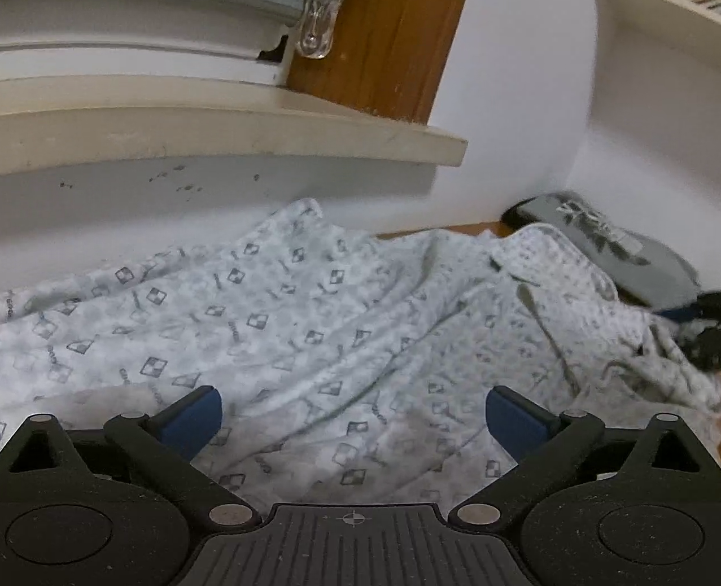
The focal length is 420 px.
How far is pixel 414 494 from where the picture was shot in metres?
0.154

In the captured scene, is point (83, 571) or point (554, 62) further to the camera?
point (554, 62)

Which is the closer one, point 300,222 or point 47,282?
point 47,282

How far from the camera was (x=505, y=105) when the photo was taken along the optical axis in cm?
44.8

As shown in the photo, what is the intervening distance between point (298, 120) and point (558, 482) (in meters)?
0.220

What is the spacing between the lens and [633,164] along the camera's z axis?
690 mm

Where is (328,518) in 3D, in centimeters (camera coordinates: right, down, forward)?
(-0.5, 3.5, 5.9)

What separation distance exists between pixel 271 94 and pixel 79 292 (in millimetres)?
188

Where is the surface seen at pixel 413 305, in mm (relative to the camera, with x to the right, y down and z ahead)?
(32, 8, 253)

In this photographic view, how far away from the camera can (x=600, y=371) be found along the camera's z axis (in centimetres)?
26.3

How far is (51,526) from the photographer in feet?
0.148

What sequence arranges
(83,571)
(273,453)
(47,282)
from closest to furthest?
(83,571), (273,453), (47,282)

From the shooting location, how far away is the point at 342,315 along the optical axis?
0.231 metres

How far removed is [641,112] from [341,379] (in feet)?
2.730

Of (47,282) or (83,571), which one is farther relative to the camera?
(47,282)

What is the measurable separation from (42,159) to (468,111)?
0.385 meters

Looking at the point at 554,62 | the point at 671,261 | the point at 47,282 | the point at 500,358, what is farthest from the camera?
the point at 671,261

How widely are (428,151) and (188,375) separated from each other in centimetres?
25.8

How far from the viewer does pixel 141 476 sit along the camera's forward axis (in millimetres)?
69

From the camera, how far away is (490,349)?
0.860ft

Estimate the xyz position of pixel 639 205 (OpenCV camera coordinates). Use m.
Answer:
(0.562, -0.175, 0.702)

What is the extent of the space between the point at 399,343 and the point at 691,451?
0.540 ft

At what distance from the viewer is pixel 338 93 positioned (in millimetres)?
313
